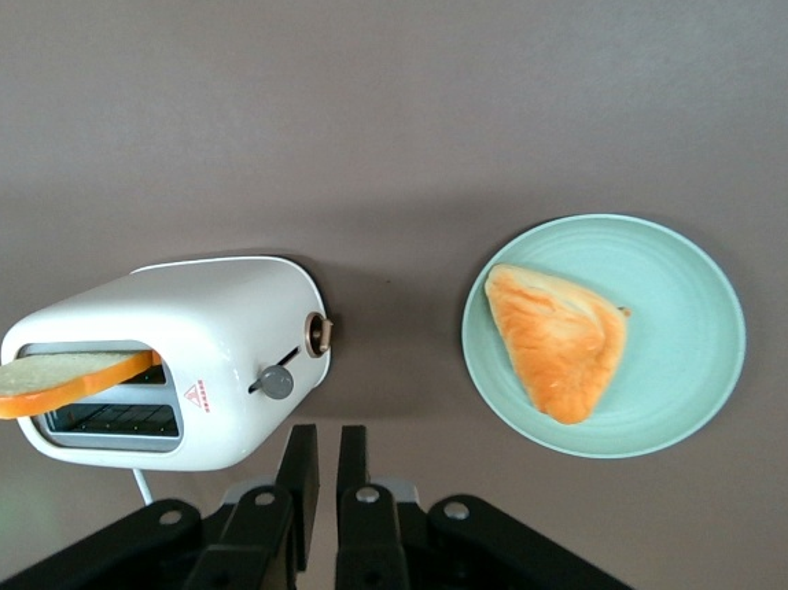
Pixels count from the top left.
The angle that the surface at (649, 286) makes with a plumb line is 87°.
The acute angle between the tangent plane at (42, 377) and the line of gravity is 1°.
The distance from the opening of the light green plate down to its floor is 0.013 m.
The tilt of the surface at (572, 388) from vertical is 57°.
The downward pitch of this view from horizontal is 67°.
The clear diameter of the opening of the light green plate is 0.192 m.
